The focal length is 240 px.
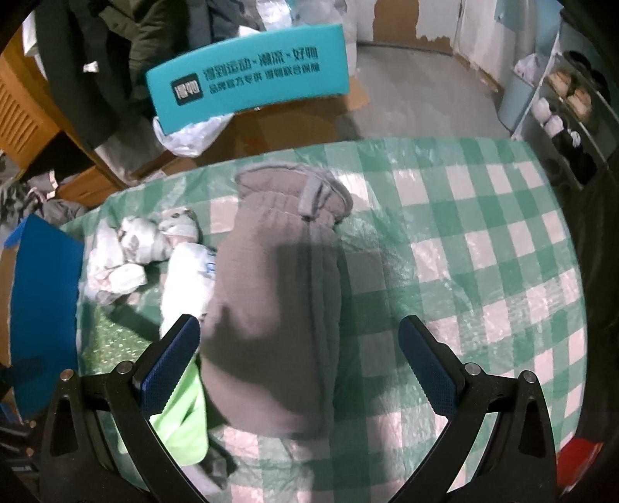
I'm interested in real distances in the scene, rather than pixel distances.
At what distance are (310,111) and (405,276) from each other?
36.6cm

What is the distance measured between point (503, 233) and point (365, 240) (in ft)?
0.502

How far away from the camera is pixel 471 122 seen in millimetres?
706

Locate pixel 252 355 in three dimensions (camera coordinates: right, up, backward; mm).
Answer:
(-32, -71, -149)

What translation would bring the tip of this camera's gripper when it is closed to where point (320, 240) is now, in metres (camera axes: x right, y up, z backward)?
(0.013, 0.043, -0.028)

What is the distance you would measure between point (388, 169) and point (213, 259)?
175mm

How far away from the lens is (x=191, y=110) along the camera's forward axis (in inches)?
13.14

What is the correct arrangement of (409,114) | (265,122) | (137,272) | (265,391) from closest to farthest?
(265,391)
(137,272)
(265,122)
(409,114)

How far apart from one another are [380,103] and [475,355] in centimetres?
93.2

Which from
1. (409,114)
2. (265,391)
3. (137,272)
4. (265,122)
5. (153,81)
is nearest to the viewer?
(265,391)

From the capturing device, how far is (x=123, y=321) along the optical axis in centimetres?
19.1

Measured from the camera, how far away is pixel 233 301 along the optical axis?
0.153 metres

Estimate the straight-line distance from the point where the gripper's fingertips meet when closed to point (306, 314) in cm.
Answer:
2.5

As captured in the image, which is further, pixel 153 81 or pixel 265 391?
pixel 153 81

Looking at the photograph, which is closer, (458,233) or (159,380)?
(159,380)

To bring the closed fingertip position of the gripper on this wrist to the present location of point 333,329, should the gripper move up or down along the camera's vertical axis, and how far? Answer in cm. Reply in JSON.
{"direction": "down", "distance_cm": 2.0}

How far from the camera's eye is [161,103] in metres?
0.310

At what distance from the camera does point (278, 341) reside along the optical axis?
149 millimetres

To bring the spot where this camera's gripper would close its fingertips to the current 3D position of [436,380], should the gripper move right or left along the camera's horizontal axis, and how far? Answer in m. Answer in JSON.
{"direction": "right", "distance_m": 0.048}

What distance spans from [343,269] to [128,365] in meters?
0.166

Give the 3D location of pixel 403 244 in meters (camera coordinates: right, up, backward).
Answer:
(0.089, 0.005, -0.191)

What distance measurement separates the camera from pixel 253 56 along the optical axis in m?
0.280

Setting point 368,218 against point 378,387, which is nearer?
point 378,387

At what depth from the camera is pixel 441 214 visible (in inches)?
7.56

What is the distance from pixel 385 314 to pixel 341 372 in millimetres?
58

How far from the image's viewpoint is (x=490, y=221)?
18.1cm

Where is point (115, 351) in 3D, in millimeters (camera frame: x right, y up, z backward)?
(-151, -83, -139)
